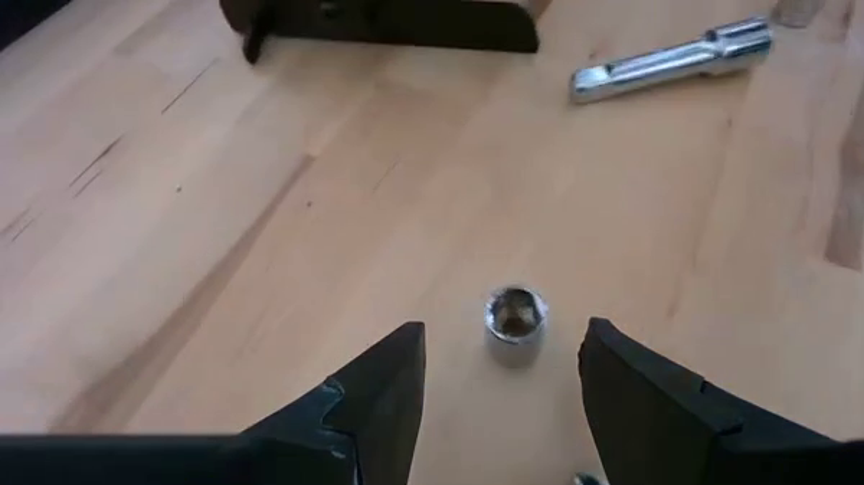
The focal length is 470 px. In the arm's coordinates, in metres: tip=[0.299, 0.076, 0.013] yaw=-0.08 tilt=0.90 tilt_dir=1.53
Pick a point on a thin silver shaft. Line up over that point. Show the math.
Thin silver shaft: pixel (730, 49)
Going straight down, the gripper lands at: (506, 371)
Offset right in the picture ~ 0.085 m
Offset up in the picture ~ 0.109 m
Picture right, in the arm's axes = (cos(yaw), sin(yaw)) = (cos(-0.08), sin(-0.08)) = (0.997, -0.080)
Picture up, in the arm's axes = (-sin(yaw), cos(yaw)) = (0.080, 0.997)
Move = offset right * picture right + offset up * picture up = 0.085 * (0.997, -0.080) + 0.109 * (0.080, 0.997) = (0.093, 0.102) m
Target = tip + move = (0.299, 0.076) + (0.093, 0.102) = (0.392, 0.178) m
Length of the move = sqrt(0.093**2 + 0.102**2) = 0.138 m
Already lined up (within 0.02 m)? 0.138 >= 0.02, so no
